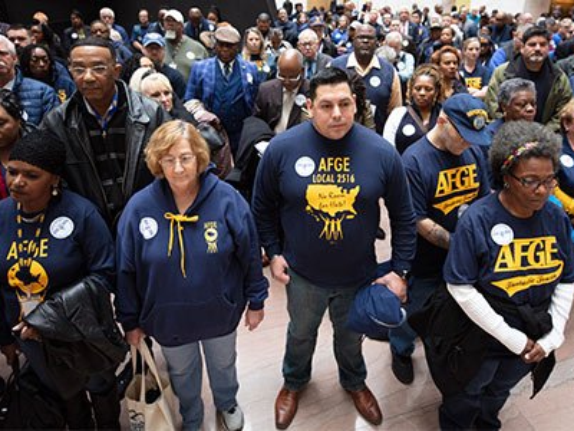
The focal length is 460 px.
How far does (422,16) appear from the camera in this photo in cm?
1586

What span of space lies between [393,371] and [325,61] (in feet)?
12.6

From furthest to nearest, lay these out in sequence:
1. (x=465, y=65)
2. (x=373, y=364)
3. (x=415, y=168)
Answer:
1. (x=465, y=65)
2. (x=373, y=364)
3. (x=415, y=168)

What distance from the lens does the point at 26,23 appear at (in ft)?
42.3

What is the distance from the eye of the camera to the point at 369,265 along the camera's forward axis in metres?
2.44

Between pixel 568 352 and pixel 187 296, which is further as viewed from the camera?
pixel 568 352

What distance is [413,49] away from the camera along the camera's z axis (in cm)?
989

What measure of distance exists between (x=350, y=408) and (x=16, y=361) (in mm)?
1907

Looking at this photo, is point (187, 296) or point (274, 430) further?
point (274, 430)

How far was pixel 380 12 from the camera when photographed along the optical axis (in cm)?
1617

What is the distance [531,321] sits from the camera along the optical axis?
215 cm

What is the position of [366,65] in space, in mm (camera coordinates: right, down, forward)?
(847, -1588, 4872)

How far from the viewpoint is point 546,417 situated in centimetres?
280

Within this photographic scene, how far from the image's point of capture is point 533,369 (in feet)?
7.96

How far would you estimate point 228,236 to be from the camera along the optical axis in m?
2.17

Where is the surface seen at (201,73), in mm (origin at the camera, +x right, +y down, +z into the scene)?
(-860, -1434, 4767)

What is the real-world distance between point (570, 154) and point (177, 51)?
5.43 meters

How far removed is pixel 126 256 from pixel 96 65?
103cm

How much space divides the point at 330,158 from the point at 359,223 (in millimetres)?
346

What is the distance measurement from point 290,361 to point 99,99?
183 centimetres

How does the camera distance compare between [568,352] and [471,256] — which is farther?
[568,352]

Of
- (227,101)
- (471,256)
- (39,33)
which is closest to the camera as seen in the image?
(471,256)

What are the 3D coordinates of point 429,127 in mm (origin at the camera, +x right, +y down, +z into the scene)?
(1108, -684, 3534)
